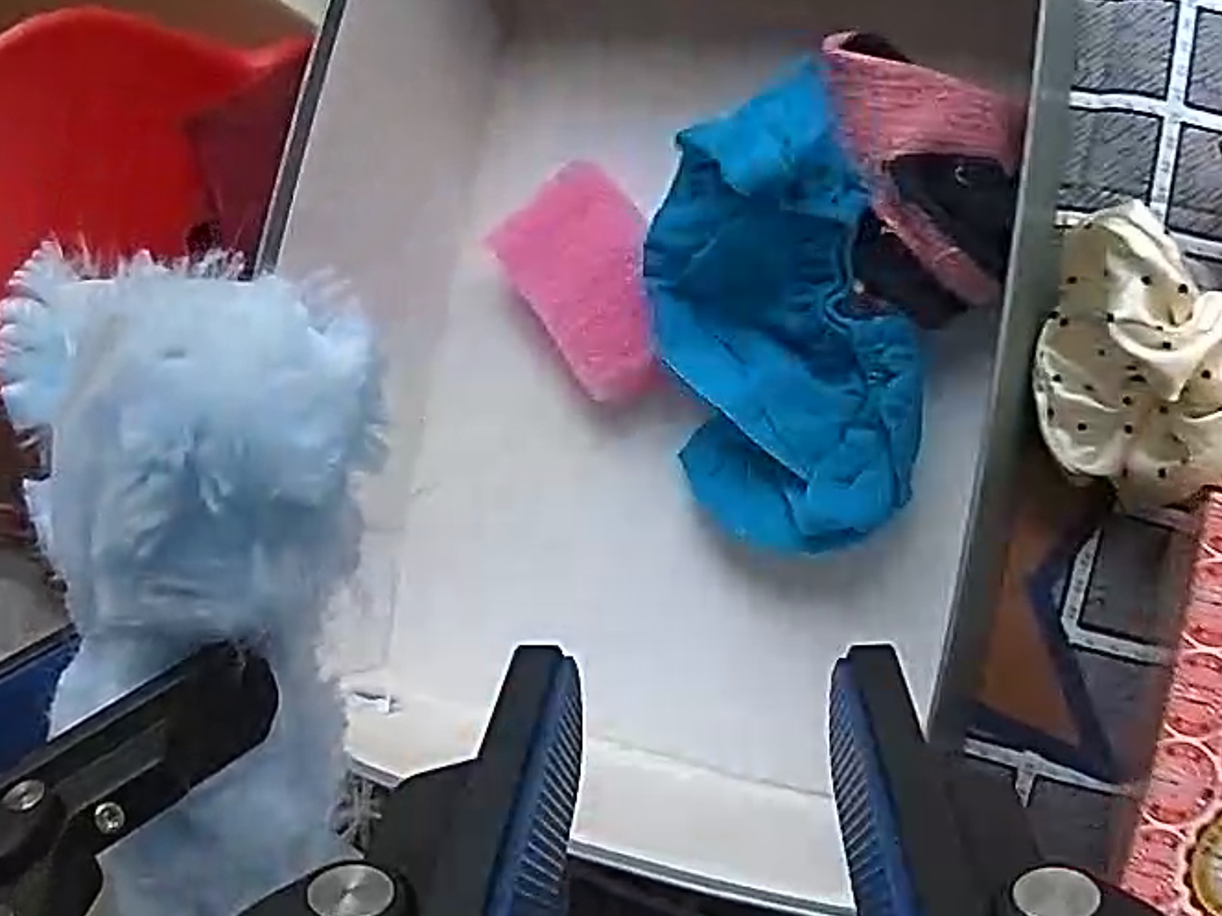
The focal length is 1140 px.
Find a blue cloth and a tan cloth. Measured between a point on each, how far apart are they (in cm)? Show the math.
Blue cloth: pixel (808, 378), depth ≈ 31.1 cm
Tan cloth: pixel (1156, 386), depth ≈ 26.1 cm
Gap in the image plane ≈ 8.1 cm
Depth gap = 31.1 − 26.1 = 5.0 cm
Straight-line distance = √(gap in the image plane² + depth gap²) = √(8.1² + 5.0²) = 9.5 cm
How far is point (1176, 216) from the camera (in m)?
0.310
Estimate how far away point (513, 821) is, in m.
0.090
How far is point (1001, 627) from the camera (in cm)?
31.4
